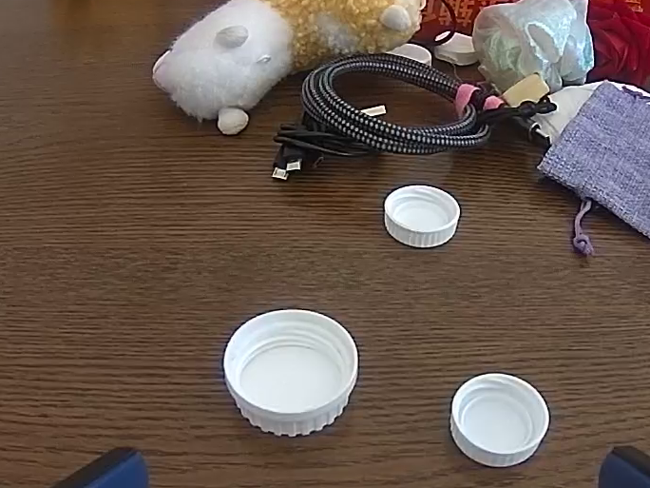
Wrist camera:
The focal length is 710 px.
Q: If the smaller cap located at 497,409 got shoved toward the white bottle cap located at 291,362, would it move to the right from the camera's view?
A: no
Q: Tearing strips off a print of this image starting at its bottom, which of the lilac cloth pouch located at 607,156 or the white bottle cap located at 291,362 is torn away first?
A: the white bottle cap
Q: Viewing this image upside down (turned, not mirrored), which side of the lilac cloth pouch is the smaller cap located at 497,409 on, left or right?
A: right
Q: Suppose the white bottle cap located at 291,362 is to be moved into the lilac cloth pouch's column of the photo. Is the needed shift toward the left?
A: no
